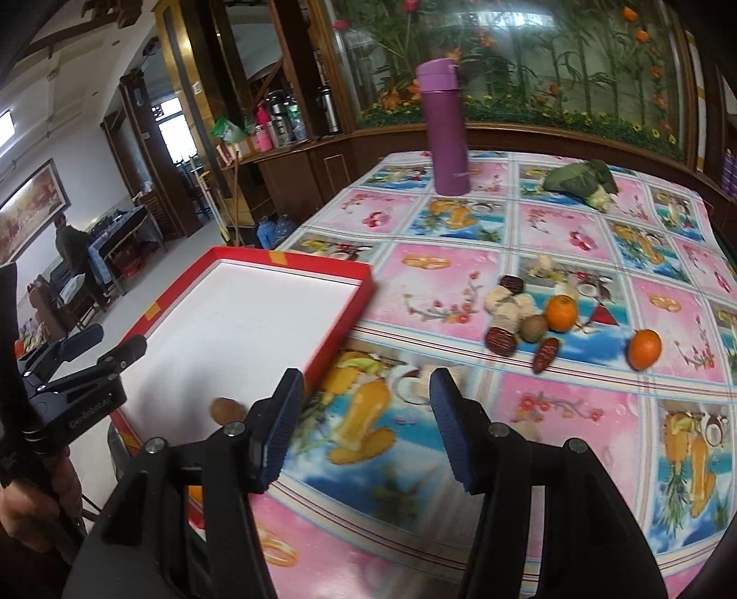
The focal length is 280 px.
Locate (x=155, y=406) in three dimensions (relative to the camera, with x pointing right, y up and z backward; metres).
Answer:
(-0.211, -0.103, -0.213)

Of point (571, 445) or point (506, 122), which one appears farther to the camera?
point (506, 122)

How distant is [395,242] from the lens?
1.147 ft

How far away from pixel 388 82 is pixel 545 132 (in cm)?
77.7

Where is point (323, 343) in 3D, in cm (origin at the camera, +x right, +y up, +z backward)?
(-3.1, -2.9, -20.8)

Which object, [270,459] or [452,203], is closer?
[270,459]

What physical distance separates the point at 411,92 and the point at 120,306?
3339 mm

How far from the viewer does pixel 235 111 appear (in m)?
1.595

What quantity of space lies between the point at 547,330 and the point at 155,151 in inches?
157.87

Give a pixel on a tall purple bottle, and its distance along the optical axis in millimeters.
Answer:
(446, 129), 351 millimeters

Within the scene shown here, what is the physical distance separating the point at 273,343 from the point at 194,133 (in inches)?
92.50

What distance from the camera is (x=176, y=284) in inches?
12.80

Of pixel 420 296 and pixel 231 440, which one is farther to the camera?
pixel 420 296

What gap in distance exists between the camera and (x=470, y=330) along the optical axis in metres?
0.225

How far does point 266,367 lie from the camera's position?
0.233 metres

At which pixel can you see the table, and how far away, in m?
[576, 221], 0.307 m

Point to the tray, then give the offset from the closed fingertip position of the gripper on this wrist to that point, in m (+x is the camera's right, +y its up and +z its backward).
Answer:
(323, 267), offset (-0.046, 0.075, -0.169)

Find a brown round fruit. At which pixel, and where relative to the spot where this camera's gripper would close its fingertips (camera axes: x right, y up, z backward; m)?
(535, 328), offset (0.129, 0.018, -0.060)

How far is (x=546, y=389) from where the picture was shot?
16.8 centimetres

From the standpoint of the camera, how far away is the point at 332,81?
3.670 feet

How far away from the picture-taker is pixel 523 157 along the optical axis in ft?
1.462
